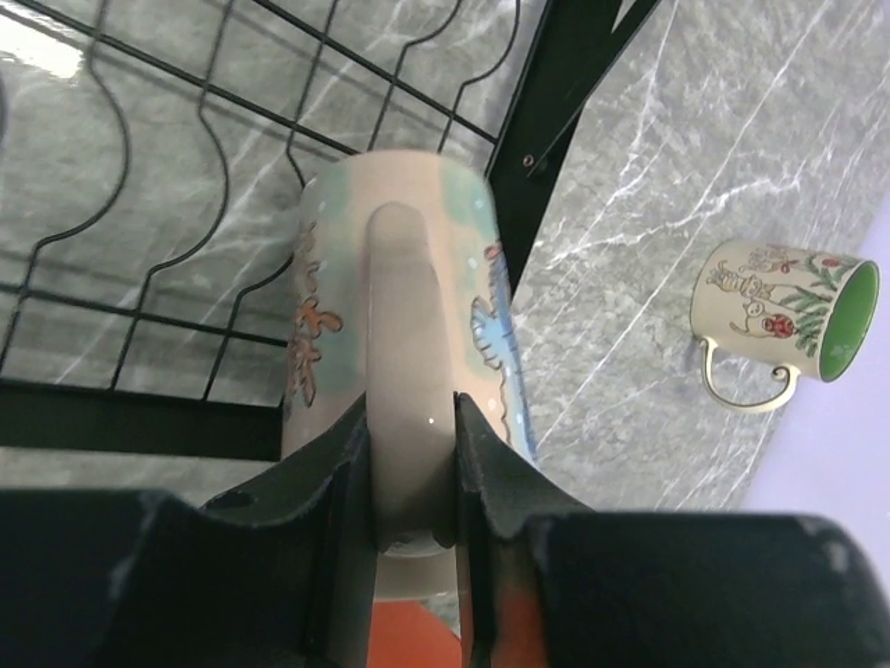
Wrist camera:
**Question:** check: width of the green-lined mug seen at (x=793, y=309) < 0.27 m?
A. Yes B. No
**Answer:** A

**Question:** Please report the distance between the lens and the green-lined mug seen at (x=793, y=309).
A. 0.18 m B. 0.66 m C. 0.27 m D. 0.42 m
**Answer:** D

